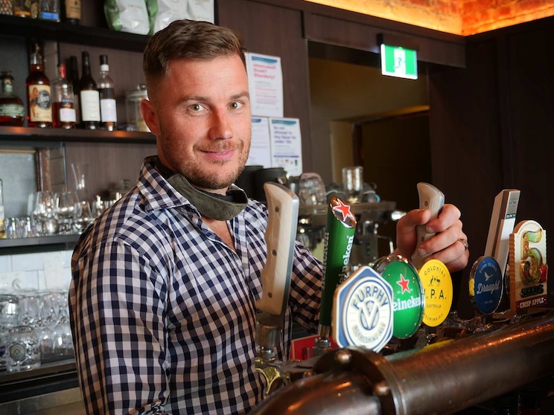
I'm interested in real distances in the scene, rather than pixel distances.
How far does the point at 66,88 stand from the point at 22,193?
0.54 meters

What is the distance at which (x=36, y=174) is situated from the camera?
3002mm

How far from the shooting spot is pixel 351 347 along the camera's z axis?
0.65 meters

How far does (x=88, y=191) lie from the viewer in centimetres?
308

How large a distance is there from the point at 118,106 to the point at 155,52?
1.97 meters

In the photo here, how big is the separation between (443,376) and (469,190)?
478 cm

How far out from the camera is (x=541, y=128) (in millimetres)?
4774

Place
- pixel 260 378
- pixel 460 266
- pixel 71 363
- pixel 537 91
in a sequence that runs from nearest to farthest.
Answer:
pixel 460 266
pixel 260 378
pixel 71 363
pixel 537 91

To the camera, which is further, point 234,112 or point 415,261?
point 234,112

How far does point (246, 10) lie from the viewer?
12.2ft

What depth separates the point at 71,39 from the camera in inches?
117

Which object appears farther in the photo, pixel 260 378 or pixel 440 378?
pixel 260 378

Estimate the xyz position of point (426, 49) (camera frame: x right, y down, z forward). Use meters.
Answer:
(1.12, -1.19, 4.83)

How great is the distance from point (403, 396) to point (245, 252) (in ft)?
2.75

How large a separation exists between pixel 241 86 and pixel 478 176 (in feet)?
13.8

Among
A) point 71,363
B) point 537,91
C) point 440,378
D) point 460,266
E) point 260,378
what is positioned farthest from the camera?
point 537,91

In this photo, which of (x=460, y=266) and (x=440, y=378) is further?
(x=460, y=266)

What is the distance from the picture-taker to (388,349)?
2.66ft

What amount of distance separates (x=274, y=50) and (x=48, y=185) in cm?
161

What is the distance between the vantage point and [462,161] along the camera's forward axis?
5.26 metres

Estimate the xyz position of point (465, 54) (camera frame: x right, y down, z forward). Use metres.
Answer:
(1.51, -1.23, 5.16)

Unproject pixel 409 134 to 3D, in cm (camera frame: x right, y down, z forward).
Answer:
(162, -89, 783)

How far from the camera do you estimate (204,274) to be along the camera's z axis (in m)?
1.27
